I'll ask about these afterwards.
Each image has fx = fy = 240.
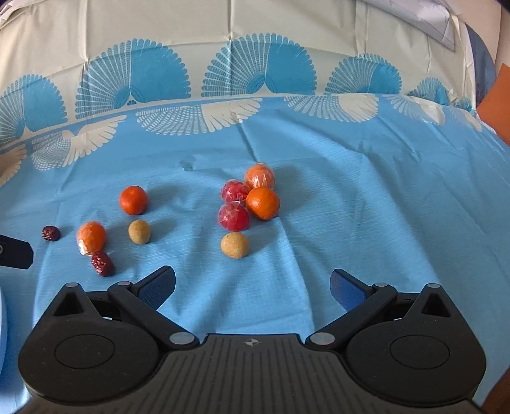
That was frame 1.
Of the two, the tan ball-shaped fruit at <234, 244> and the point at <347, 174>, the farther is the point at <347, 174>.
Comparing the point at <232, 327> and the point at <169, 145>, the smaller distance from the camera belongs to the point at <232, 327>.
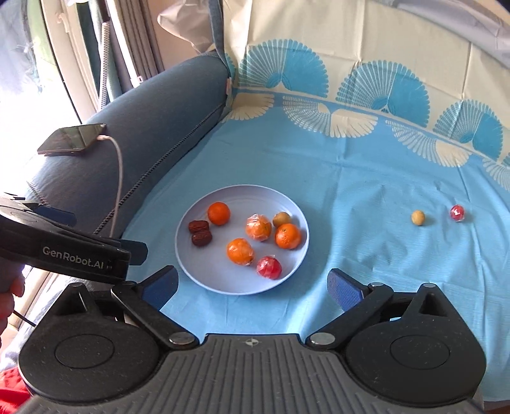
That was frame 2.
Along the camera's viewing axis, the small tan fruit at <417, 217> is 33.8 centimeters out.
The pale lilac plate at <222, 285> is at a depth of 30.8 centimeters.
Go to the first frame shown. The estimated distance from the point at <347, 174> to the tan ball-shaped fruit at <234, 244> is 19.1 centimeters.
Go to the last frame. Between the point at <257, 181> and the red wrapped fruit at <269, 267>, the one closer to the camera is the red wrapped fruit at <269, 267>.
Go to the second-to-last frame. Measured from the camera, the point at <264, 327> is 17.9 centimeters away.
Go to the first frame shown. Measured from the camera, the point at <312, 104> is 46.1 centimeters away.
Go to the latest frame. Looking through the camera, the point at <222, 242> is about 35.6 centimeters away.
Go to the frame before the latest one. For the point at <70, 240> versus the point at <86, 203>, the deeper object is the point at <86, 203>.
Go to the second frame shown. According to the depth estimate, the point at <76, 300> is 7.0 centimeters from the camera.
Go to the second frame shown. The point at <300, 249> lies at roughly 32.8 centimeters from the camera.
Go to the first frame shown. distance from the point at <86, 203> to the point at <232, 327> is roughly 26.1 centimeters
